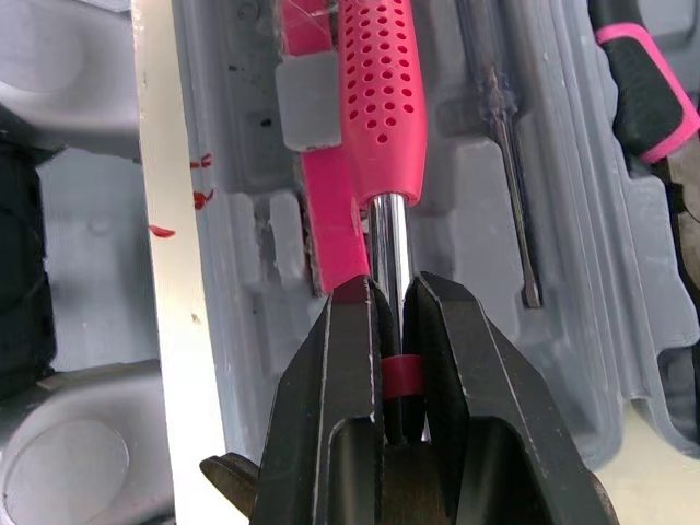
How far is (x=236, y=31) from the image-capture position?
14.5 cm

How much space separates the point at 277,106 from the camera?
0.147 m

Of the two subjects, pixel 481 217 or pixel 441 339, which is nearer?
pixel 441 339

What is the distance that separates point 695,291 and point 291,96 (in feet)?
0.448

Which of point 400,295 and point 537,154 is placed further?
point 537,154

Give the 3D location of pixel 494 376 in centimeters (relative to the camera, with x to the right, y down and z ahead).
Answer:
(2.1, 1.6, 6.0)

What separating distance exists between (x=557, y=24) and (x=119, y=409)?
0.289 metres

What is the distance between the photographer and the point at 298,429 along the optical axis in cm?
5.6

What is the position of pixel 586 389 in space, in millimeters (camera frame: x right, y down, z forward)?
(73, 39, 129)

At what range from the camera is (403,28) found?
10.8 centimetres

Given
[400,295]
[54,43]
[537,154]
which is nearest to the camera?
[400,295]

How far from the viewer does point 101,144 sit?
0.283 meters

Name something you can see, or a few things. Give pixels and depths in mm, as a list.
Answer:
- hammer (377, 98): 100 mm

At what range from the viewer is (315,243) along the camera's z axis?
13.5 centimetres

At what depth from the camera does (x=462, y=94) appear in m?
0.140

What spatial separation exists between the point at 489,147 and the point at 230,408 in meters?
0.116

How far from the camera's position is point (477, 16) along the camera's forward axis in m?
0.139
